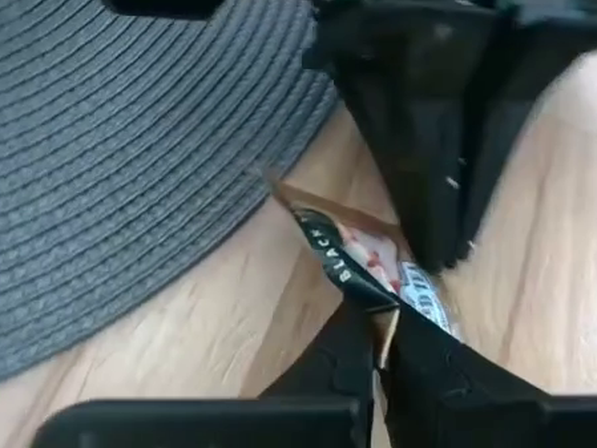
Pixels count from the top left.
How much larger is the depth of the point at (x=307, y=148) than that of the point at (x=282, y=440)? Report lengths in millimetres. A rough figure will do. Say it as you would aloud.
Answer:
one hundred sixteen millimetres
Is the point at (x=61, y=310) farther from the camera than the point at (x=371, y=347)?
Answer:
yes
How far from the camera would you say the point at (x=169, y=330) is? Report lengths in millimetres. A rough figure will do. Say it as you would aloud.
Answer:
one hundred twenty-six millimetres
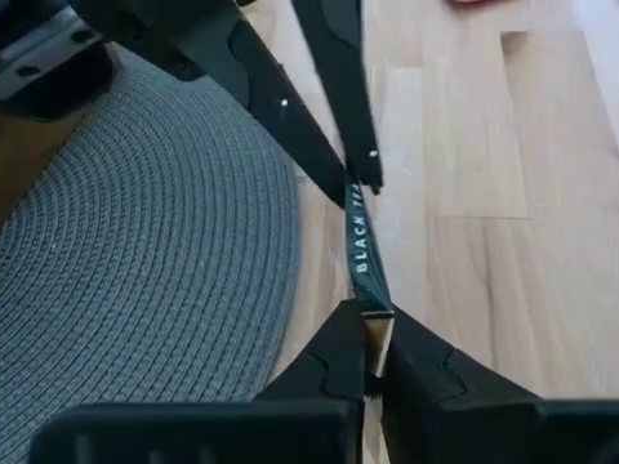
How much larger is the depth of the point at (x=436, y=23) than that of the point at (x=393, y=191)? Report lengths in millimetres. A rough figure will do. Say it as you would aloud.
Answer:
fifty-nine millimetres
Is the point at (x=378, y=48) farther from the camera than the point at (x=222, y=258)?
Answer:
yes
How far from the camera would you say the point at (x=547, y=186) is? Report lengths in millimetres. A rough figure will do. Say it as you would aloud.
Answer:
one hundred ninety-nine millimetres
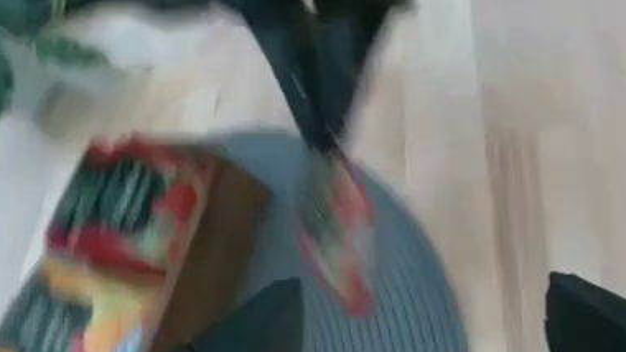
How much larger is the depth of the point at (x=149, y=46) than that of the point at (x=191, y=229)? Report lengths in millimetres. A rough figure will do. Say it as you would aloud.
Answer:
two hundred fifteen millimetres
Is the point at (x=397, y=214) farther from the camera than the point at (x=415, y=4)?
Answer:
no
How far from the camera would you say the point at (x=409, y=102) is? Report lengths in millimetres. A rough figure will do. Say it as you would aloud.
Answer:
three hundred thirty-three millimetres
